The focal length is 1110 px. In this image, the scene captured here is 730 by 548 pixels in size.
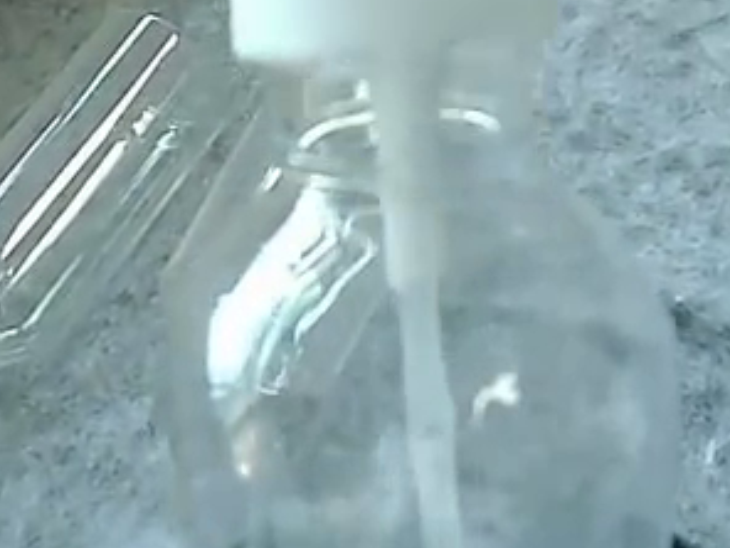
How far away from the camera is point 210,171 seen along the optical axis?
30.3 cm

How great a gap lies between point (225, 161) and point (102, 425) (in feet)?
0.276

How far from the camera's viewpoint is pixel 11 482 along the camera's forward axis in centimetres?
25.4

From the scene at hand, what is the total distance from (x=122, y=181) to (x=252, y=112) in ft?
0.136

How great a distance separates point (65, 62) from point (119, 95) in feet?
0.113

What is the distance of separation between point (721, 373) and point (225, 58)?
0.600 ft

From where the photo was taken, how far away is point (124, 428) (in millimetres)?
254

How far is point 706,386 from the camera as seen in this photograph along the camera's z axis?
0.212m

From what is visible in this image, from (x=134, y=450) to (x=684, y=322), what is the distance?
0.122 m

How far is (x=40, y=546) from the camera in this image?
0.785 feet

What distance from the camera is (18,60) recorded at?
0.375 metres

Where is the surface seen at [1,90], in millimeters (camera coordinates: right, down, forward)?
(-118, -59, 366)

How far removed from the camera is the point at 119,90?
0.343 meters

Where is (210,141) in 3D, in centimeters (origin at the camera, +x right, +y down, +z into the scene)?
(-4.3, -3.6, 31.2)

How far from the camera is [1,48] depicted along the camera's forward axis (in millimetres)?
383

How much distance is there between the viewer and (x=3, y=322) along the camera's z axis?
0.292 m

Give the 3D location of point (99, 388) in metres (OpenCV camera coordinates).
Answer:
(-0.064, 0.027, 0.265)
